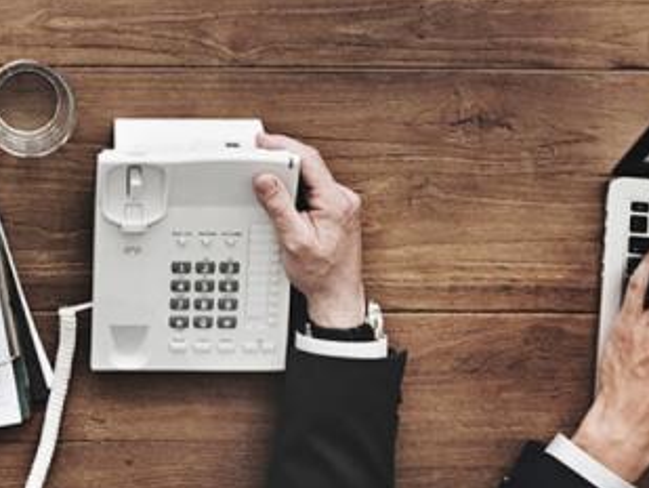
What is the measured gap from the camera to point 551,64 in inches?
71.0

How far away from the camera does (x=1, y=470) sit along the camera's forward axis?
170 centimetres

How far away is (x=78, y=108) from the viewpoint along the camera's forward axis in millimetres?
1681

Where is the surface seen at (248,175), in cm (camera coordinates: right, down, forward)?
(-8, -7, 165)

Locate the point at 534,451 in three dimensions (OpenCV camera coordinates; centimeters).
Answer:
(23, 23, 178)

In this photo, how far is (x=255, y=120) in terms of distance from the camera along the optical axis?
1.71 m

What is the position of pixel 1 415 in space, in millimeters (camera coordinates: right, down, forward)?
(-361, 194, 1678)

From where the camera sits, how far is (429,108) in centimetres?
178

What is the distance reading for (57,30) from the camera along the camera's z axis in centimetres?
167

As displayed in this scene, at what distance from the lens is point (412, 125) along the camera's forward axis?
5.82 ft

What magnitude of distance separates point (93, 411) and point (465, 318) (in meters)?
0.44

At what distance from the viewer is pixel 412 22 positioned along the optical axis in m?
1.76

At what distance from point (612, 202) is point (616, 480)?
307 millimetres

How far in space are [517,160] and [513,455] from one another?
336 millimetres

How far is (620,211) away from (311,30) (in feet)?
1.31

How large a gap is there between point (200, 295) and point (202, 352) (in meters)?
0.07

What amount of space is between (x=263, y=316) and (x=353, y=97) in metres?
0.27

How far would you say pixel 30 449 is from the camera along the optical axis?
1.70 m
